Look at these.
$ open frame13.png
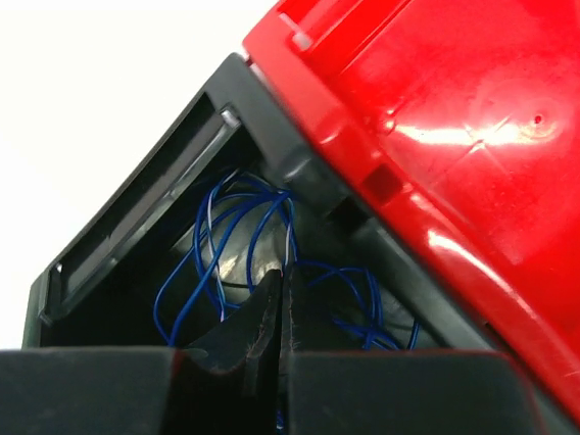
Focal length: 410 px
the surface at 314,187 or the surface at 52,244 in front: The surface at 314,187.
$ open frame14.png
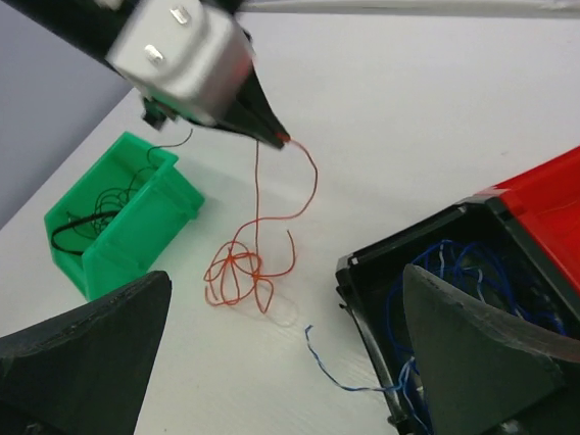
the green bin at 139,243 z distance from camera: 17.7in.
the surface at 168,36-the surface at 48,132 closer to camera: The surface at 168,36.
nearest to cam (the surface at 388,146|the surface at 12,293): The surface at 388,146.
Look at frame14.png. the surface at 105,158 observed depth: 19.5in.
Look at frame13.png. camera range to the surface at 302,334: 3.3in.
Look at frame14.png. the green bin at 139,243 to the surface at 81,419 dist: 15.0in.
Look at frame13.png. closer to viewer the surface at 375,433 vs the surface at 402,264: The surface at 375,433.
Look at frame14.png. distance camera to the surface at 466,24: 19.6in.
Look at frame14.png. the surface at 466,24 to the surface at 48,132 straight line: 26.3in.
